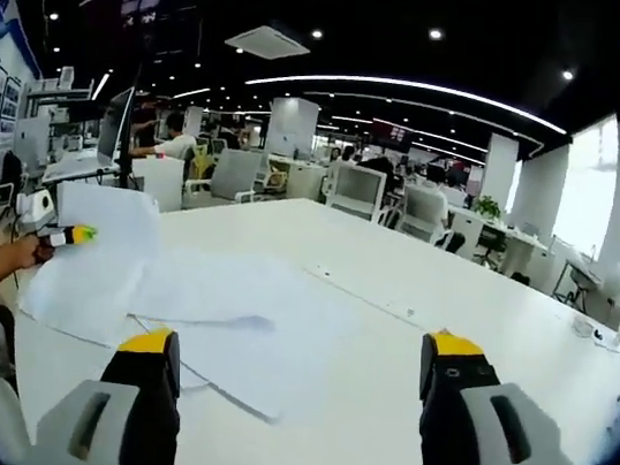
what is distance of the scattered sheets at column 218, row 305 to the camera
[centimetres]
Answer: 35 cm.
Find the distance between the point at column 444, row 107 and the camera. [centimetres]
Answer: 408 cm.
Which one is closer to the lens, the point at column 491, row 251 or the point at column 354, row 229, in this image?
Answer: The point at column 354, row 229.
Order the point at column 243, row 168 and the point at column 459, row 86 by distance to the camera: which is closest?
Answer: The point at column 243, row 168.
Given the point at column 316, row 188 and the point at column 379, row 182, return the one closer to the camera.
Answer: The point at column 379, row 182.
